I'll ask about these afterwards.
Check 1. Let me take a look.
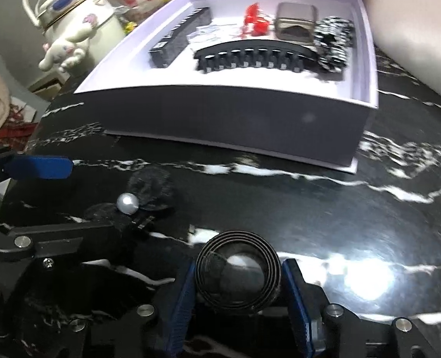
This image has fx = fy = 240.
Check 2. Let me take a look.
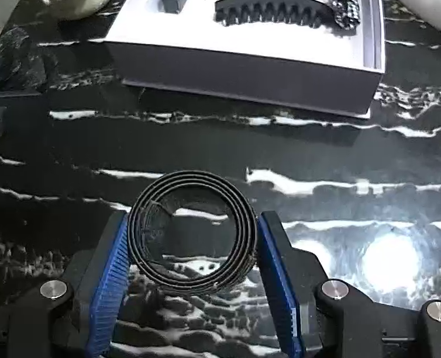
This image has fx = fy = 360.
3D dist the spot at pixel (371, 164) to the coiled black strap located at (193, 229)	14.4 centimetres
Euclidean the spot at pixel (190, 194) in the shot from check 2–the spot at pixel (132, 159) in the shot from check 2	18.1 centimetres
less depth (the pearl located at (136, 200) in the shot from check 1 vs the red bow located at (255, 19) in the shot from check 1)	The pearl
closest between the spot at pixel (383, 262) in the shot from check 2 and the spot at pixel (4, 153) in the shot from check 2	The spot at pixel (383, 262) in the shot from check 2
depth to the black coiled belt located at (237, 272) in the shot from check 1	12.8 centimetres
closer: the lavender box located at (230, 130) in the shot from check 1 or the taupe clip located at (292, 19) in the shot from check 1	The lavender box
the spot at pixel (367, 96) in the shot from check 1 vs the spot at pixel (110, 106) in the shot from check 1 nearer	The spot at pixel (367, 96) in the shot from check 1
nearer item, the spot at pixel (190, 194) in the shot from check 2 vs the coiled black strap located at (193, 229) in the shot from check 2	The spot at pixel (190, 194) in the shot from check 2
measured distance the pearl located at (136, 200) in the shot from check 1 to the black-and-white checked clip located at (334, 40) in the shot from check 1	18.6 centimetres
